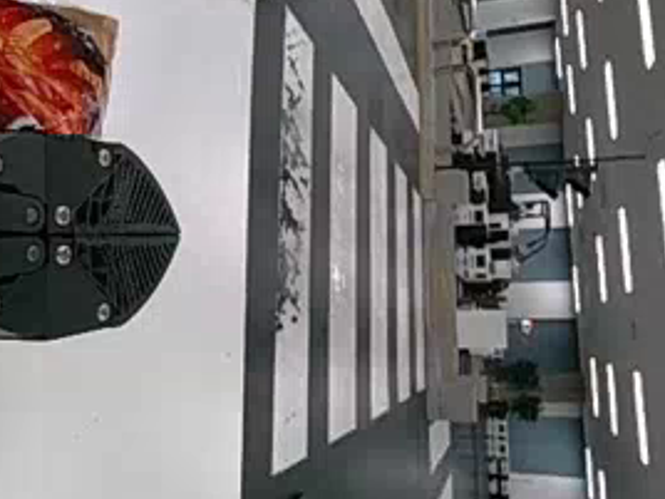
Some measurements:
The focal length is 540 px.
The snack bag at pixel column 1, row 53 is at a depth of 25cm.
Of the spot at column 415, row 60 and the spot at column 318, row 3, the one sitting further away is the spot at column 415, row 60.
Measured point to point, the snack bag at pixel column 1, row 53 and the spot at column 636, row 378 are 886cm apart.
